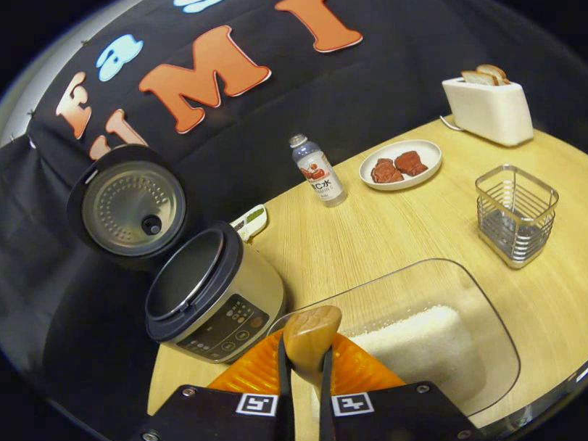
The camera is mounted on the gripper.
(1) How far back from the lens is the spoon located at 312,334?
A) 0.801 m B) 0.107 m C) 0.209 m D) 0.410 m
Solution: B)
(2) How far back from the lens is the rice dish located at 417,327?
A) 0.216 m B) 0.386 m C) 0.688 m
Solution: A)
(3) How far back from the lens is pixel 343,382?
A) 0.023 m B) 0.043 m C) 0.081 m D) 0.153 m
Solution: C)
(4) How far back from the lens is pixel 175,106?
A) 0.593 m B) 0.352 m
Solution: A)
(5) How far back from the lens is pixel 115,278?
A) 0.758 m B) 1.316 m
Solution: A)
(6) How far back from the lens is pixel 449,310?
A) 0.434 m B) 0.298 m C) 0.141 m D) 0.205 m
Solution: D)
